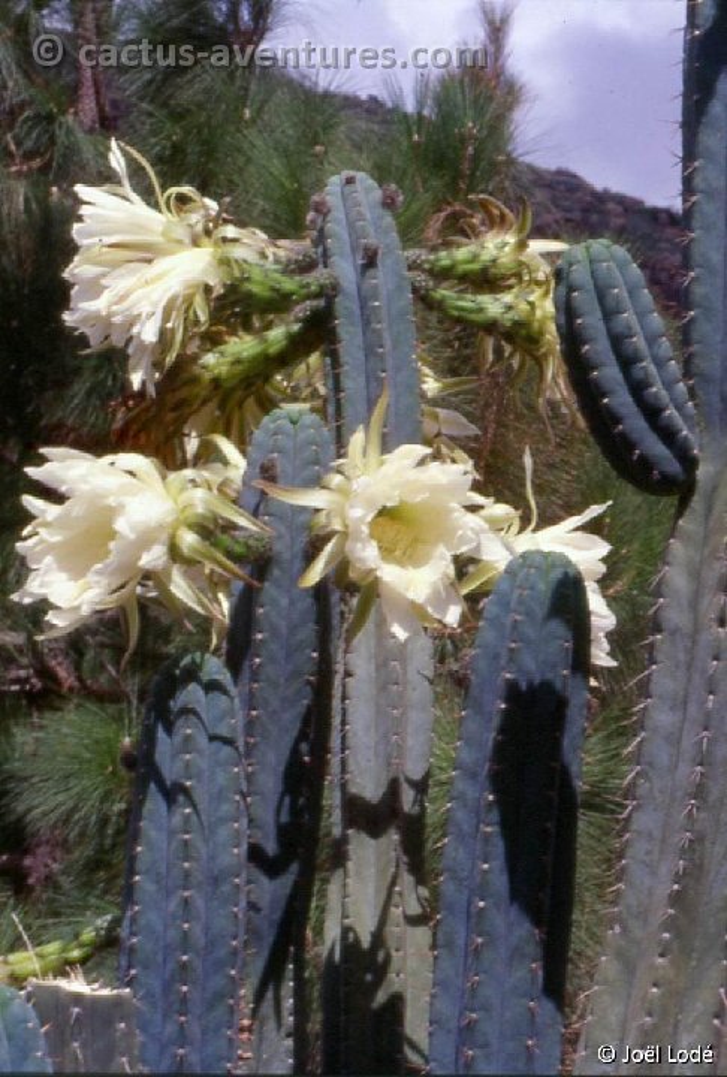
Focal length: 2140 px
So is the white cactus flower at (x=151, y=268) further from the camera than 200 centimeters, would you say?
No.
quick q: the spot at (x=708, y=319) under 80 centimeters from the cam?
No.
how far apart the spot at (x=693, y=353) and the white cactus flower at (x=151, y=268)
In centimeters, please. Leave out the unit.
44
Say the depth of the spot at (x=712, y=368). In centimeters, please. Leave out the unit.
166
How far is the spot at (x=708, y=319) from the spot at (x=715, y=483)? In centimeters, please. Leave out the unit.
13
